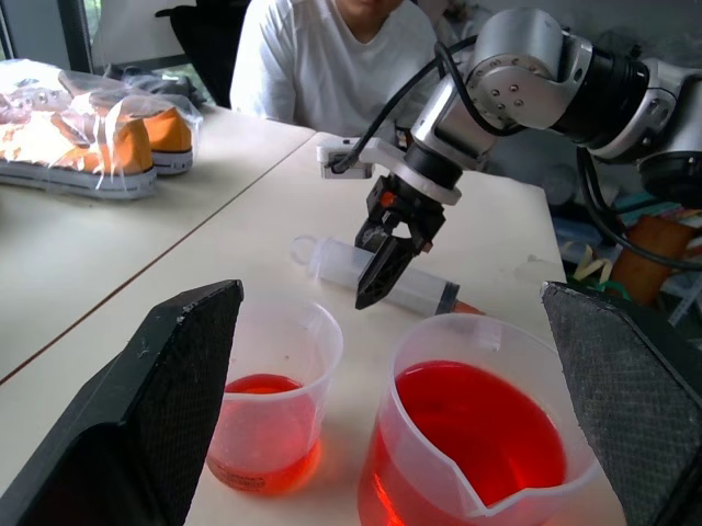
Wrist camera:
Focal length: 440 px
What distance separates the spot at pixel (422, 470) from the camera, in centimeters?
Roughly 17.0 centimeters.

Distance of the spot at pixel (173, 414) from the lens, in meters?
The camera is 0.067 meters from the spot at pixel (173, 414).

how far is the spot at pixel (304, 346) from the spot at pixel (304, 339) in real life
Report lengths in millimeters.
I'd say 5 millimeters.

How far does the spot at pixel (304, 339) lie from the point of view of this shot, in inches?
Depth: 9.9 inches.

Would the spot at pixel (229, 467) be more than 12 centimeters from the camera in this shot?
Yes.

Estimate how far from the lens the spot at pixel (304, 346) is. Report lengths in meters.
It's 0.253 meters away.

